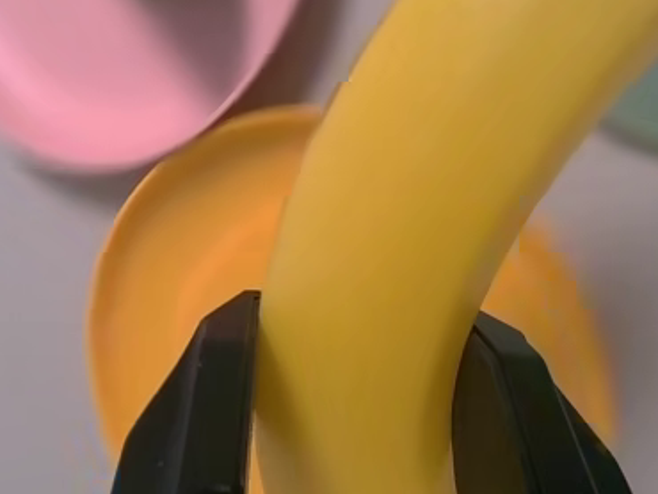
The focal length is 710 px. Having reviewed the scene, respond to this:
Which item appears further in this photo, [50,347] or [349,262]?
[50,347]

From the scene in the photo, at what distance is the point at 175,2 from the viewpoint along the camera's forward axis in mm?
261

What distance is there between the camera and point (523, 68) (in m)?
0.094

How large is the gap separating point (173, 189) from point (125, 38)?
0.063m

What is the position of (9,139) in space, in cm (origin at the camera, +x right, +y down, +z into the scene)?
(-13.3, -4.5, 28.6)

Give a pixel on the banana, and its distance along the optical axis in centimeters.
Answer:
(434, 247), 10.0 centimeters

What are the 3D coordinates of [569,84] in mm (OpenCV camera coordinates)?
(32, -21, 95)

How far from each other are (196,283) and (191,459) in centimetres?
19.9

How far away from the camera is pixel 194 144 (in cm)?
25.4

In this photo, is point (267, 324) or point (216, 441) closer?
point (216, 441)

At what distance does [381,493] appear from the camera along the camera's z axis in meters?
0.114

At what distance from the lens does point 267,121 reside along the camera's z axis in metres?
0.246

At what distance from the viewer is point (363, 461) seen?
0.112 m

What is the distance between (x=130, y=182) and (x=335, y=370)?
0.197 meters

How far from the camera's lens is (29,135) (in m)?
0.288

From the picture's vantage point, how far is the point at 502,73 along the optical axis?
95mm

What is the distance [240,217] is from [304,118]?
4.7cm

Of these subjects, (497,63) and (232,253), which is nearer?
(497,63)

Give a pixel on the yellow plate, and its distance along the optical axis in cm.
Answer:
[159,301], 28.0 cm
